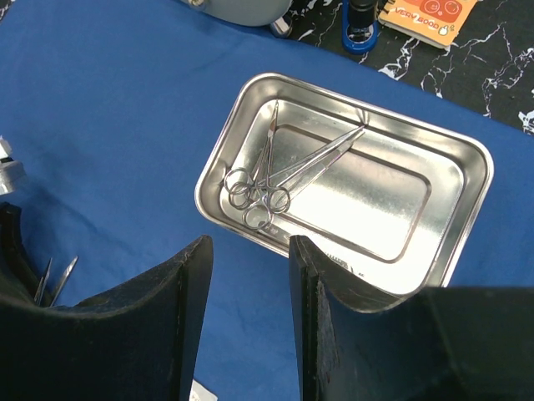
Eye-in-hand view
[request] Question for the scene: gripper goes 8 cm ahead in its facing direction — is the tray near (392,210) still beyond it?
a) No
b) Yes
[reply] b
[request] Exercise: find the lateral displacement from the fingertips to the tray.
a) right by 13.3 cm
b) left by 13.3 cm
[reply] a
